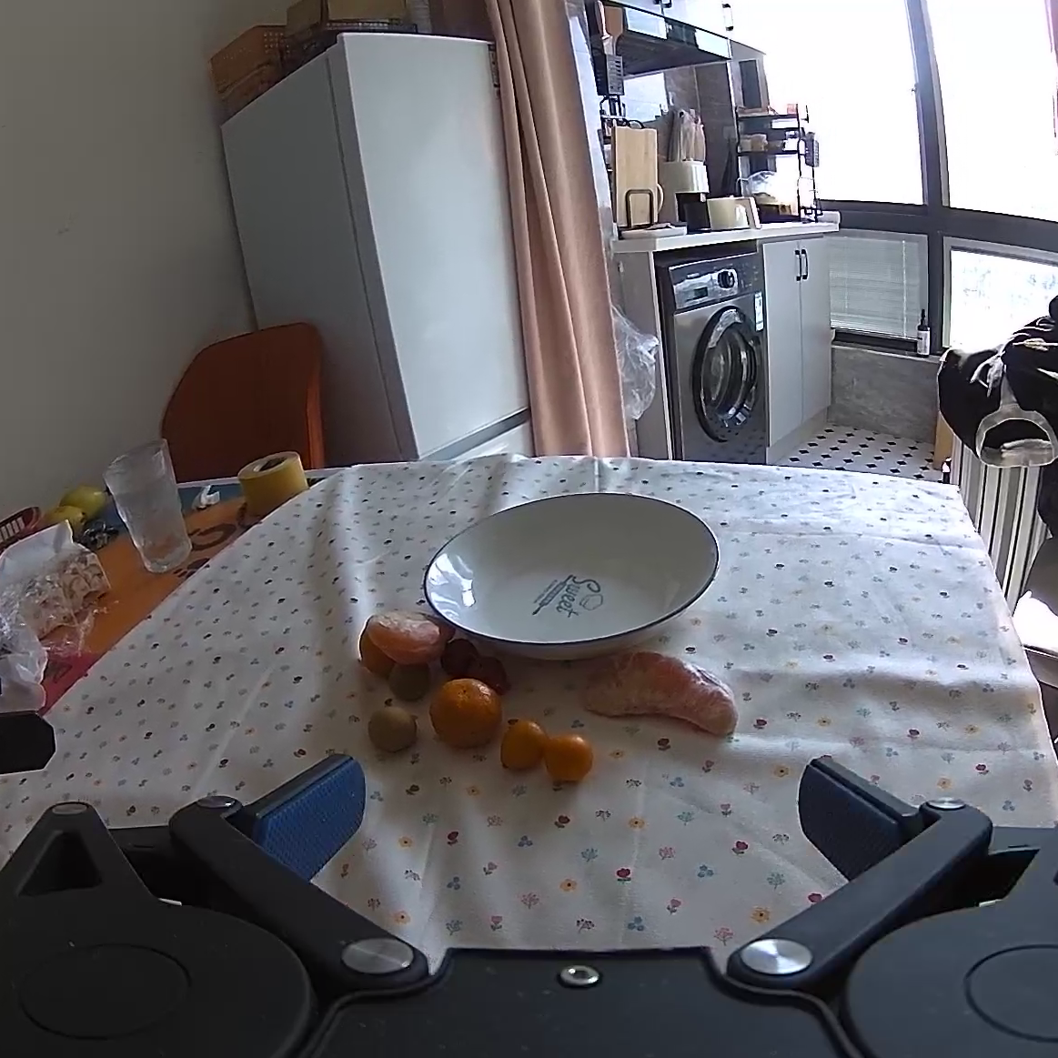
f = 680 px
Ignore everything else; how wide is the fruit seen at x=468, y=711, in cm? Reply in plain English.
I'd say 4.1 centimetres.
camera to the tablecloth seen at x=831, y=579 distance pls
Use cm. Reply in plain English.
That's 48.0 centimetres.
The fruit seen at x=468, y=711 or the white bowl seen at x=572, y=579, which one's closer? Reply in plain English.
The fruit sits closer.
